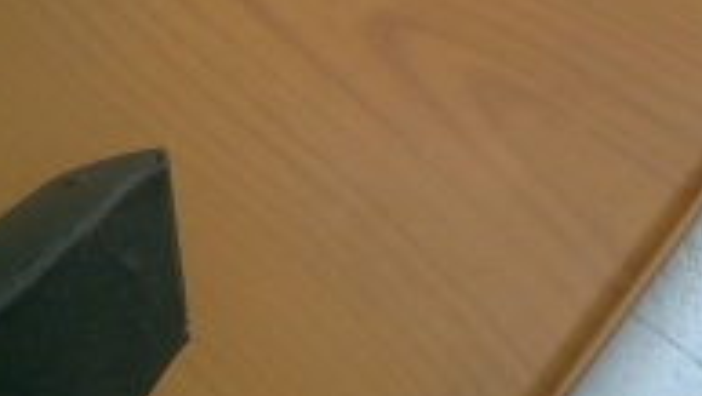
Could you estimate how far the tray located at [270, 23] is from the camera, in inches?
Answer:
10 inches
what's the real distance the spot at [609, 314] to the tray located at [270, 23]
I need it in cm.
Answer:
13 centimetres
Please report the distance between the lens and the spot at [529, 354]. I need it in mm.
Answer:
184 millimetres
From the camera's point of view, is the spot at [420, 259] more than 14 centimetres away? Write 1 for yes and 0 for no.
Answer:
1
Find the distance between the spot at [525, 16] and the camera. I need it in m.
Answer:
0.23 metres
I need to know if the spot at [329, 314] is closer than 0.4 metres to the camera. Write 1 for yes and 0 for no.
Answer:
1
